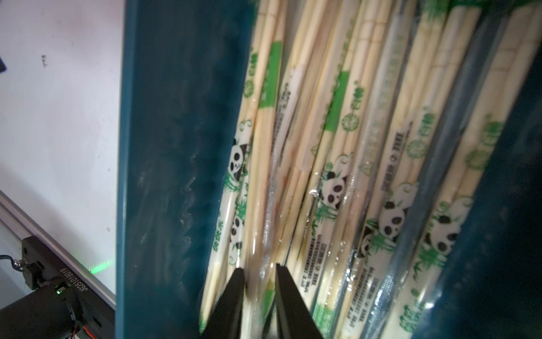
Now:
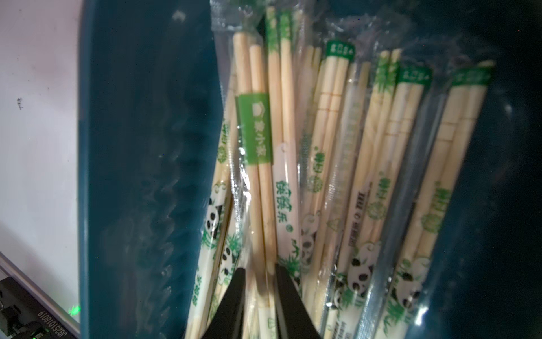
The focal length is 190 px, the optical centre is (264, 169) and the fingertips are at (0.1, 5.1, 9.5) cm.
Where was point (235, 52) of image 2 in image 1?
out of view
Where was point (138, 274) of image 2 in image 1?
[159, 220]
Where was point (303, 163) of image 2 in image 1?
[339, 101]
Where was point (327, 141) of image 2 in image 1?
[367, 74]
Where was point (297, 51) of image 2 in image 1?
out of view
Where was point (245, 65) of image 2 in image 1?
out of view
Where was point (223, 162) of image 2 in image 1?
[250, 96]
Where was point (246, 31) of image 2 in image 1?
out of view
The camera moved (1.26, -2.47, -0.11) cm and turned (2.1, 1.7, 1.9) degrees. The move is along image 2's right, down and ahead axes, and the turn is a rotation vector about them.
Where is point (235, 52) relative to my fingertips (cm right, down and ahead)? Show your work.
Match in image 1: out of view, so can't triangulate
Depth by eye ~ 7.7 cm
Right of the camera ~ -1.2 cm
Down from the camera ~ -4.4 cm
Offset = (right, down, depth) - fingertips = (-1.2, -4.4, 7.7) - (0.1, 5.1, 9.5) = (-1.3, -9.5, -1.8) cm
Between the fingers? no
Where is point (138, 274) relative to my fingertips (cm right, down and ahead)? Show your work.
Match in image 1: (159, 220)
Lens distortion: small, but non-square pixels can throw off triangulation
Depth by eye ~ 10.3 cm
Right of the camera ~ -6.8 cm
Down from the camera ~ 5.3 cm
Offset = (right, down, depth) - fingertips = (-6.8, 5.3, 10.3) - (0.1, 5.1, 9.5) = (-6.9, 0.2, 0.8) cm
Between the fingers? no
